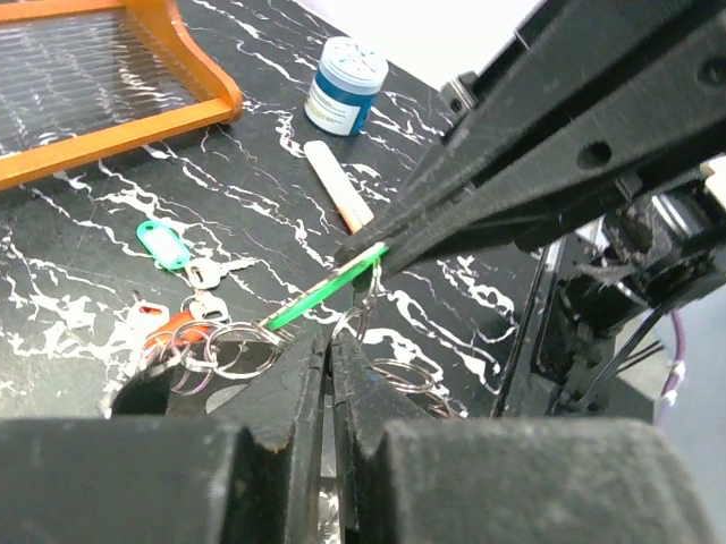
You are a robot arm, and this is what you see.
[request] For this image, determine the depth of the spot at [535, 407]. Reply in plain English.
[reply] Its depth is about 39.1 cm.
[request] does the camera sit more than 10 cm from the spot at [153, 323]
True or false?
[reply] True.
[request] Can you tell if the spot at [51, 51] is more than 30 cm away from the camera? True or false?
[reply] True.
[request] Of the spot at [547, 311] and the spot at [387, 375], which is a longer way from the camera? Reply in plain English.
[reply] The spot at [547, 311] is farther.
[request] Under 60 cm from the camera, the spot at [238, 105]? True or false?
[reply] True.
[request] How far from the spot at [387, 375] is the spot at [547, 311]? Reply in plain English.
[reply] Roughly 18.4 cm in a straight line.
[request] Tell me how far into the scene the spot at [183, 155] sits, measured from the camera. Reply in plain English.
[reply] Approximately 40.5 cm.
